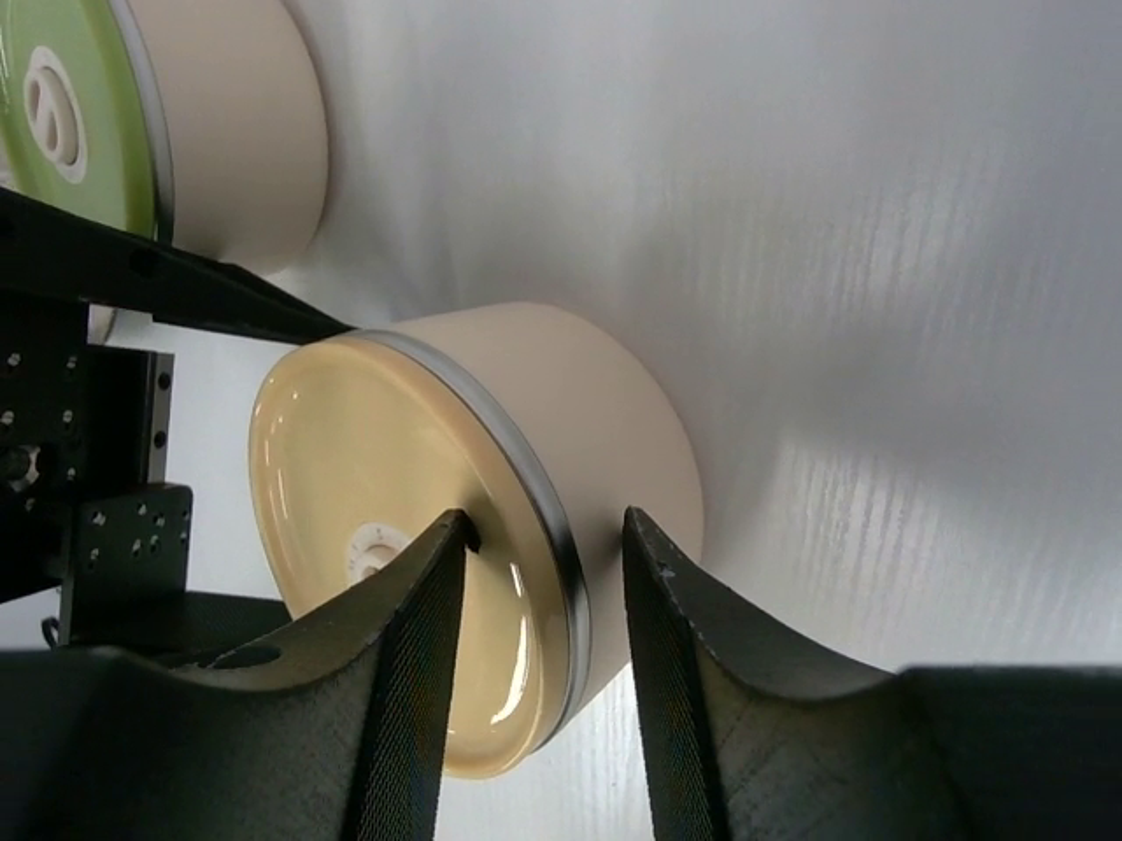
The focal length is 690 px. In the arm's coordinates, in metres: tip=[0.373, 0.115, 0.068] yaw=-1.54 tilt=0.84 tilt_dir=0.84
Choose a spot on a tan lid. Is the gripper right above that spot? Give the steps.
Tan lid: pixel (351, 508)
Where the gripper would land: (543, 519)
Error right in the image ≈ -0.054 m
Error up in the image ≈ -0.010 m
Image right, in the arm's axes = (cos(yaw), sin(yaw)) = (cos(-1.54), sin(-1.54)) = (0.031, -1.000)
Image up, in the arm's axes = (-sin(yaw), cos(yaw)) = (1.000, 0.031)
Move = error right × image right + error up × image up = -0.054 × (0.031, -1.000) + (-0.010) × (1.000, 0.031) = (-0.012, 0.054) m
Target = tip + move = (0.373, 0.115) + (-0.012, 0.054) = (0.361, 0.169) m
Distance to move = √((-0.012)² + 0.054²) = 0.055 m
Lined up (within 0.02 m)? 0.055 ≥ 0.02, so no
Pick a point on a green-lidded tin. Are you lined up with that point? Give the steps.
Green-lidded tin: pixel (79, 106)
Where the gripper would land: (543, 519)
Error right in the image ≈ -0.178 m
Error up in the image ≈ 0.092 m
Image right, in the arm's axes = (cos(yaw), sin(yaw)) = (cos(-1.54), sin(-1.54)) = (0.031, -1.000)
Image up, in the arm's axes = (-sin(yaw), cos(yaw)) = (1.000, 0.031)
Move = error right × image right + error up × image up = -0.178 × (0.031, -1.000) + 0.092 × (1.000, 0.031) = (0.086, 0.181) m
Target = tip + move = (0.373, 0.115) + (0.086, 0.181) = (0.459, 0.296) m
Distance to move = √(0.086² + 0.181²) = 0.200 m
Lined up (within 0.02 m)? 0.200 ≥ 0.02, so no
